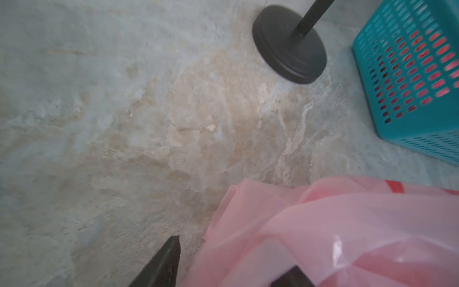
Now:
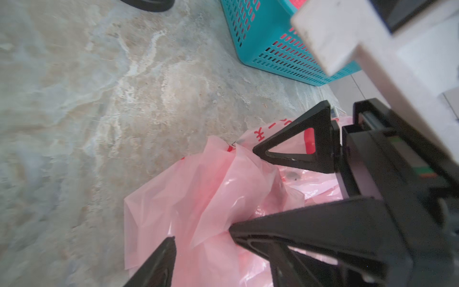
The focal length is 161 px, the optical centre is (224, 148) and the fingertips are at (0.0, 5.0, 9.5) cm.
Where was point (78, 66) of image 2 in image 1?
[251, 144]
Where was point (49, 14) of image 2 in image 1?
[236, 95]
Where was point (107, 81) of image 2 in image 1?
[270, 160]
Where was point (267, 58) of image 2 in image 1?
[423, 141]
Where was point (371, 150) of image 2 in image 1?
out of view
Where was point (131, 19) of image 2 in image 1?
[287, 94]
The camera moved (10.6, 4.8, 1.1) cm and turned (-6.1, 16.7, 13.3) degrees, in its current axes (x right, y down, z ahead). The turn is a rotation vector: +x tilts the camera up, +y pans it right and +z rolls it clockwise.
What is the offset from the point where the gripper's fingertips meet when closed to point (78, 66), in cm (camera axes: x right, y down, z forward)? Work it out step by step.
Match in image 1: (251, 144)
Lens distortion: small
Corrected for the turn = (251, 144) rotated by (6.1, -16.7, -13.3) degrees = (200, 126)
Shift in x = 200 - 78 = 122 px
Pixels from centre = 200 - 224 = -24 px
Depth = (focal length × move right - pixels from centre × move ahead) / shift = (161 × 10.6 - (-24) × 1.1) / 122 = (1706.6 - (-26.4)) / 122 = 1733 / 122 = 14.2 cm
Right of the camera ≈ -12.9 cm
Down from the camera ≈ -6.9 cm
Offset = (right, down, depth) - fingertips = (-12.9, -6.9, 14.2) - (0.0, 5.0, 9.5) = (-12.9, -11.9, 4.7) cm
Is that point where the fingertips would close? no
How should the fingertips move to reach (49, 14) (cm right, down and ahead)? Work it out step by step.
Match in image 1: (236, 95)
Lens distortion: small
Corrected for the turn = (236, 95) rotated by (6.1, -16.7, -13.3) degrees = (173, 77)
Shift in x = 173 - 49 = 124 px
Pixels from centre = 173 - 224 = -51 px
Depth = (focal length × move right - pixels from centre × move ahead) / shift = (161 × 10.6 - (-51) × 1.1) / 124 = (1706.6 - (-56.1)) / 124 = 1762.7 / 124 = 14.2 cm
Right of the camera ≈ -15.5 cm
Down from the camera ≈ -11.2 cm
Offset = (right, down, depth) - fingertips = (-15.5, -11.2, 14.2) - (0.0, 5.0, 9.5) = (-15.5, -16.2, 4.7) cm
Is that point where the fingertips would close? no
